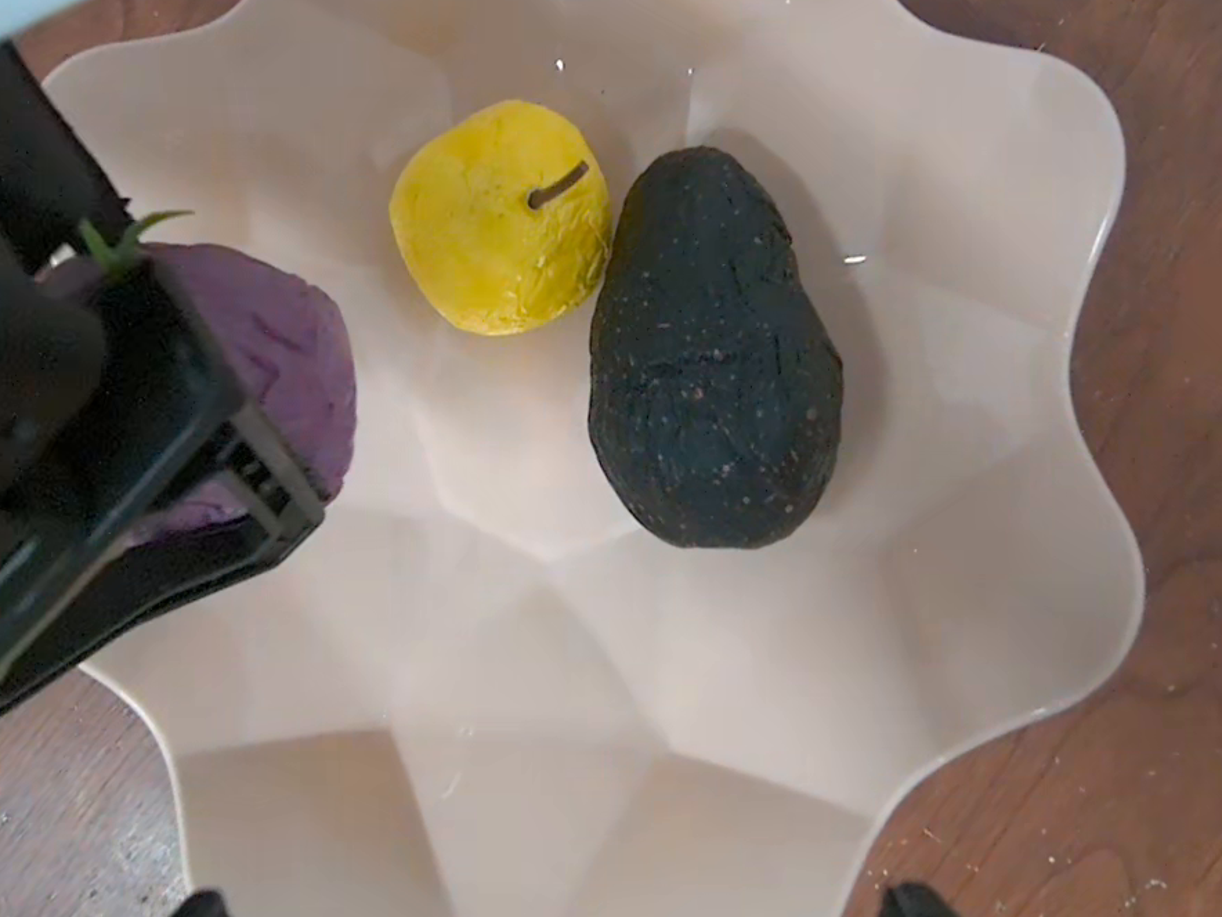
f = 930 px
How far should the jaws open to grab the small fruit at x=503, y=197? 2.0 inches
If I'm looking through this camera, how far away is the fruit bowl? 8.8 inches
